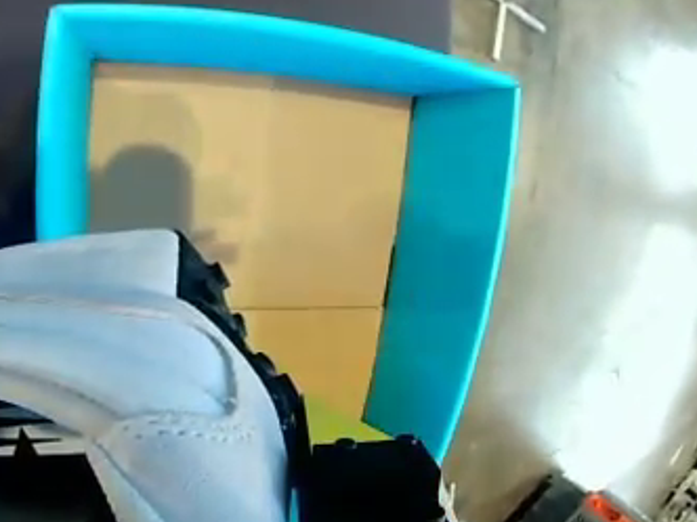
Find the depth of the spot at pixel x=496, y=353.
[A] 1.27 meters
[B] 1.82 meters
B
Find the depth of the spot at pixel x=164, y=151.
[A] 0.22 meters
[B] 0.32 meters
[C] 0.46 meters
B
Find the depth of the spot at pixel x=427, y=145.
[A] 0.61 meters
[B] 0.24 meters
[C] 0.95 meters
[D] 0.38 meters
D
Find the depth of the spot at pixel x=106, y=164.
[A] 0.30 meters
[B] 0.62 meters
A
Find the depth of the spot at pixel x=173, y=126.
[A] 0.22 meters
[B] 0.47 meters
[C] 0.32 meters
C
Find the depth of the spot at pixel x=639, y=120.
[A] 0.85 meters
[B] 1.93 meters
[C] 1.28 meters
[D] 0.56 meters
B
